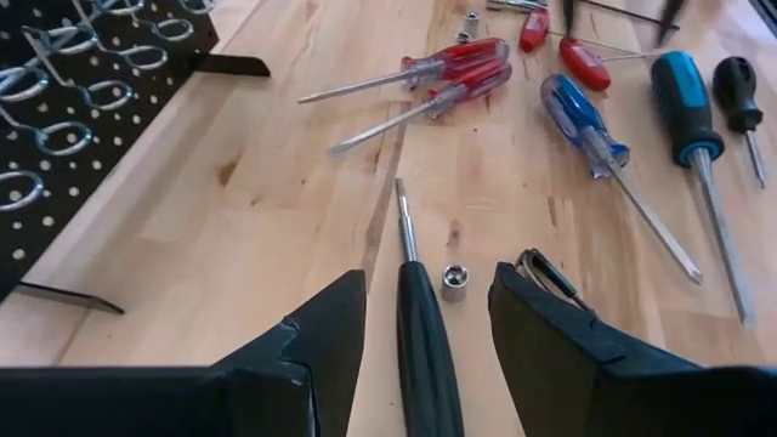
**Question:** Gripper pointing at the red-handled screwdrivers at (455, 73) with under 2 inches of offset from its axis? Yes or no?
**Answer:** No

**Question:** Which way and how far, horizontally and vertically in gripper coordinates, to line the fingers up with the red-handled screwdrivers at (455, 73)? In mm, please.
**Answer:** It's 48 millimetres right and 61 millimetres up in the gripper's frame.

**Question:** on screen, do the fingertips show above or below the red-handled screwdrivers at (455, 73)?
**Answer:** The fingertips appear below the red-handled screwdrivers at (455, 73) in the picture.

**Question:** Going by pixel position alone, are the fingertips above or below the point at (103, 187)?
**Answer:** In the picture, the fingertips are below the point at (103, 187).

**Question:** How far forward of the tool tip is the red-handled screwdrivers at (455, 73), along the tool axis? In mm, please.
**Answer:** That'd be 295 millimetres.

